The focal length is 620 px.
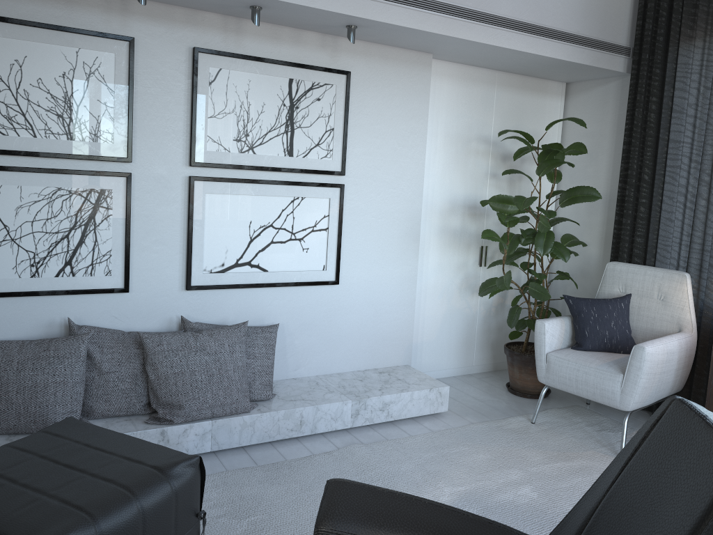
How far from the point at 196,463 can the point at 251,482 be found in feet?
2.23

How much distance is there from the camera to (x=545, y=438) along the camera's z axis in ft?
9.74

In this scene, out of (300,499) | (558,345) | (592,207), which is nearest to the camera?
(300,499)

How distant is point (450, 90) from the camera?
3573mm

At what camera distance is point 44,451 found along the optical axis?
5.70 ft

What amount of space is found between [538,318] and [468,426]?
3.43ft

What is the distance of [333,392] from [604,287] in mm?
1597

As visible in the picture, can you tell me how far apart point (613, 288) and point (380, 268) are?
1264mm

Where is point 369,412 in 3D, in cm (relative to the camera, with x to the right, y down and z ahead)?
(6, 81, 296)

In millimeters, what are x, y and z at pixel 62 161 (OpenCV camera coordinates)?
(-1205, -331, 2528)

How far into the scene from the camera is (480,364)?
12.9 ft

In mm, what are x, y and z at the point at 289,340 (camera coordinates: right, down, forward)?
(-341, 495, 3134)

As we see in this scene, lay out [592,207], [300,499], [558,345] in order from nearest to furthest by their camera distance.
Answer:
[300,499], [558,345], [592,207]

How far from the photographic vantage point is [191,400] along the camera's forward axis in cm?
253

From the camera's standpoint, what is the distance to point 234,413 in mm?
2637

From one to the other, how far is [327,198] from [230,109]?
25.7 inches

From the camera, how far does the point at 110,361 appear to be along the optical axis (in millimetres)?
2547

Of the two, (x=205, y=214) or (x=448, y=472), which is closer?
(x=448, y=472)

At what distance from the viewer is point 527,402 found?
347 centimetres

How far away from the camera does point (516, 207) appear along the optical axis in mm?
3296

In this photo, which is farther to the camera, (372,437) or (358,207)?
(358,207)

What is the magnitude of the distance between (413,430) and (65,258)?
1.76 metres

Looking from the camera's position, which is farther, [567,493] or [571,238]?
[571,238]
